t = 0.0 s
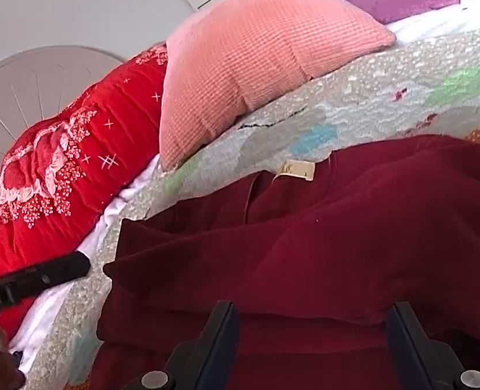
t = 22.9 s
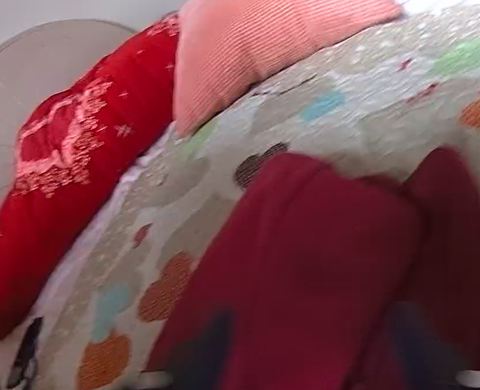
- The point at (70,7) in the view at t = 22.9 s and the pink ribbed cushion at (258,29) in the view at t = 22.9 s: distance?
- About 1646 mm.
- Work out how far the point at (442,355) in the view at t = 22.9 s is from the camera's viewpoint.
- About 69 mm.
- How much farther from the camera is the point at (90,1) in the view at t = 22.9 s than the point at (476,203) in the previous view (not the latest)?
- 1500 mm.
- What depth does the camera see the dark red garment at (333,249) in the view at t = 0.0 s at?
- About 199 mm.
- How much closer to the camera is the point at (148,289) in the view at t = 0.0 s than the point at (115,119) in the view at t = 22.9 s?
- 412 mm.
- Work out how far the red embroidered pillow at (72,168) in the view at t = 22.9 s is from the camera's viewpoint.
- About 682 mm.
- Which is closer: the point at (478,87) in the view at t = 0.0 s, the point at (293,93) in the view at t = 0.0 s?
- The point at (478,87) in the view at t = 0.0 s.
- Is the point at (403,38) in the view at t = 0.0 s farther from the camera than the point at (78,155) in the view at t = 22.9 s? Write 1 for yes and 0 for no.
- 0
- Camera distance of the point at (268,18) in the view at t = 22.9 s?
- About 493 mm.
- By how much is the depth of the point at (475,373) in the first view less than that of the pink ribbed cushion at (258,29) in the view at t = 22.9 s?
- 441 mm.
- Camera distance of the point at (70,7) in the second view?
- About 1590 mm.
